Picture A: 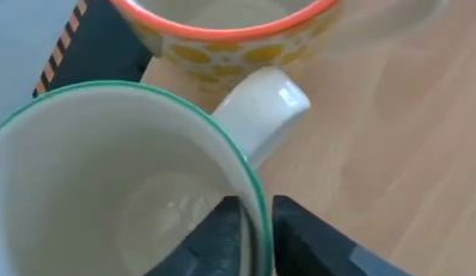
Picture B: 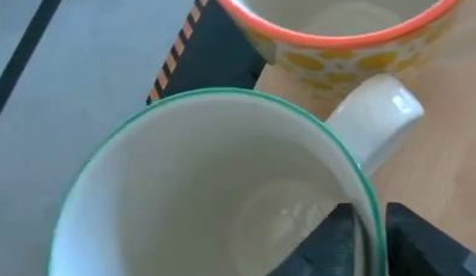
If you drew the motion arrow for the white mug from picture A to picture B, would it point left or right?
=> right
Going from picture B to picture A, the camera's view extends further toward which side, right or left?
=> right
